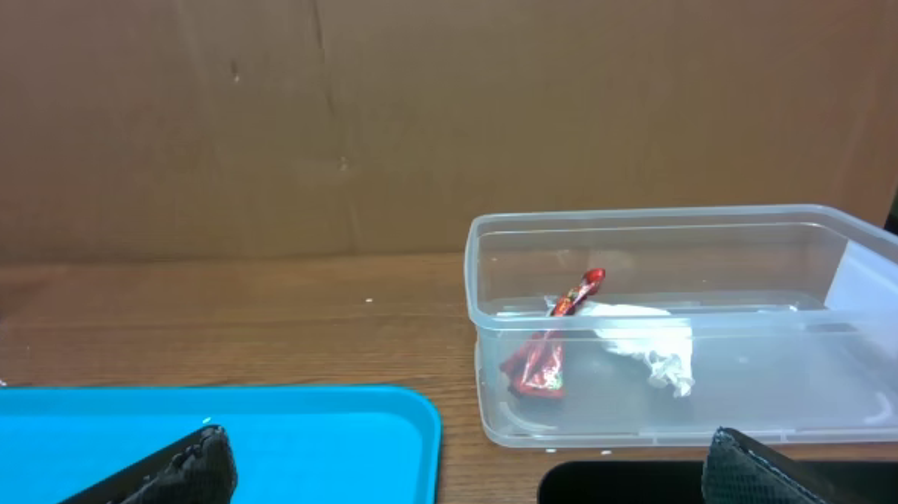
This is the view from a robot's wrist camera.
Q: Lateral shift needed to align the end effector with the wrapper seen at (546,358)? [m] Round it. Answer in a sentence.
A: Seen from the wrist camera, the wrapper seen at (546,358) is offset from the fingertips by 0.05 m right.
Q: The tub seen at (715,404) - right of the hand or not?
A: yes
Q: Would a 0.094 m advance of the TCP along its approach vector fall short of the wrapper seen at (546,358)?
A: yes
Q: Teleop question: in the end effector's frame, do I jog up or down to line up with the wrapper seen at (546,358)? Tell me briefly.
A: It's down in the gripper's frame.
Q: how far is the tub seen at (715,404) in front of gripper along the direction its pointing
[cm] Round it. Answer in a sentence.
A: In the gripper's forward direction, the gap from the tips to the tub seen at (715,404) measures 19 cm.
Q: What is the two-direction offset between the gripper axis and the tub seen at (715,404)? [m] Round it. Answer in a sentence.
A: It's 0.16 m right and 0.14 m down in the gripper's frame.
